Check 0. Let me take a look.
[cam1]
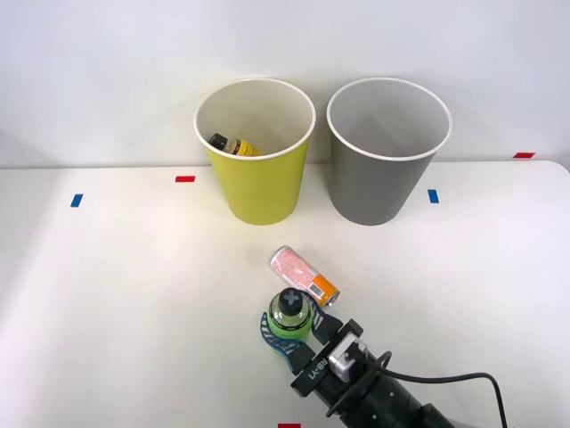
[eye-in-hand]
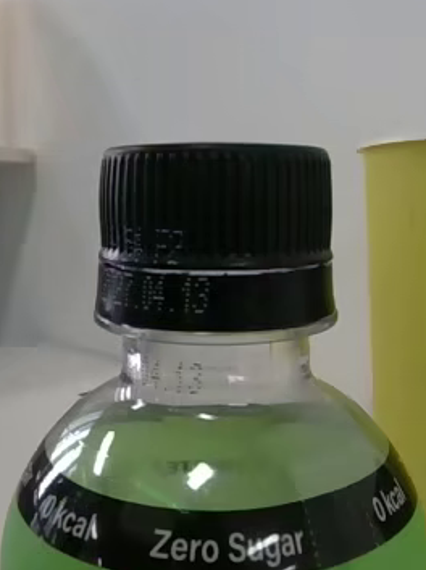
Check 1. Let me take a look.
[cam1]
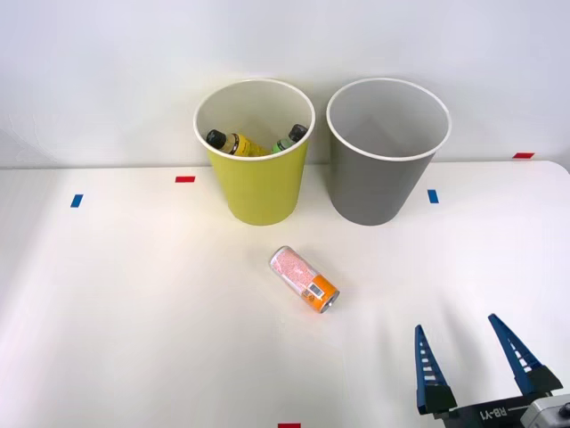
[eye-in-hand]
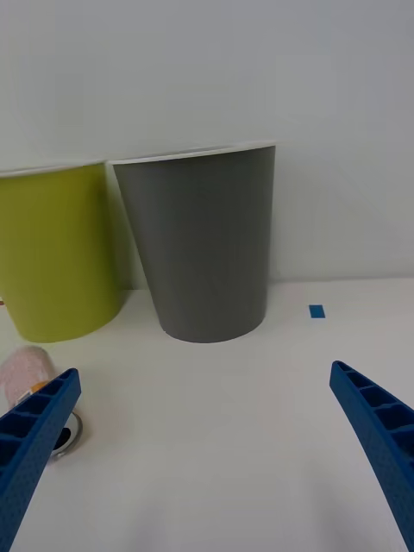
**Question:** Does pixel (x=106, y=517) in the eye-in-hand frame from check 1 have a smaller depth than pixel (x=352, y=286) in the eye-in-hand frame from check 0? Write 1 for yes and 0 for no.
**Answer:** 1

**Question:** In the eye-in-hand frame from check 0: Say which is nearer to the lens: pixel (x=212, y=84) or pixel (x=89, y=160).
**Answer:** pixel (x=212, y=84)

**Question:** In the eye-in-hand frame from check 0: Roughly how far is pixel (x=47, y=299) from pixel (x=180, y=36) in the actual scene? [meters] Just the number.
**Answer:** 0.403

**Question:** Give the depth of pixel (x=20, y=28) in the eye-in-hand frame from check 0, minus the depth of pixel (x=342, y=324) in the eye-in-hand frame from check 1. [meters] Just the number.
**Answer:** 0.417

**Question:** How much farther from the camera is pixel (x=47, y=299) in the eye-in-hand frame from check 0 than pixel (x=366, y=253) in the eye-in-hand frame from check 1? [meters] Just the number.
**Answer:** 0.348

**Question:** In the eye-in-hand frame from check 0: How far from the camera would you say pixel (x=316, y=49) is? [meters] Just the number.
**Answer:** 0.560

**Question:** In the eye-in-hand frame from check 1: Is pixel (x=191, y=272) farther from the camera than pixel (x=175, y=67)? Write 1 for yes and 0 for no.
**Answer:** 0

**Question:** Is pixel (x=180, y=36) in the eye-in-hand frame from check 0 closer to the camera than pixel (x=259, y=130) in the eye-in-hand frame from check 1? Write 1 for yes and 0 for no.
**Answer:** 0

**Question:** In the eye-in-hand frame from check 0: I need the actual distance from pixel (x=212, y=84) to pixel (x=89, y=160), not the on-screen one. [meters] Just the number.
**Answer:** 0.217

